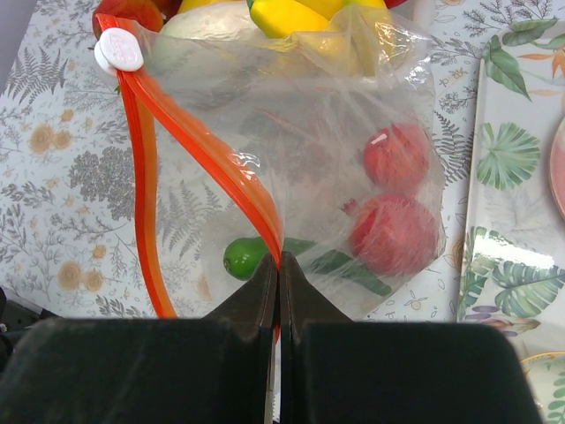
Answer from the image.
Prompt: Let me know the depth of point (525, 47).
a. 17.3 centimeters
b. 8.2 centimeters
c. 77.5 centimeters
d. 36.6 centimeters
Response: d.

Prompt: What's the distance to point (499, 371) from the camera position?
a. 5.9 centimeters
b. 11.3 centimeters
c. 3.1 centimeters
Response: c.

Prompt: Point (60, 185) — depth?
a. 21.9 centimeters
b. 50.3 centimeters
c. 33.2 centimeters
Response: b.

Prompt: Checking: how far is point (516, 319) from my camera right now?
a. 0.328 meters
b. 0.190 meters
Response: a.

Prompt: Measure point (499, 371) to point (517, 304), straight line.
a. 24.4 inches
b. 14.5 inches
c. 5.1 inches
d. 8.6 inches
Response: b.

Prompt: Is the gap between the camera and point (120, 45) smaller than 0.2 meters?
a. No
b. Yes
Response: b.

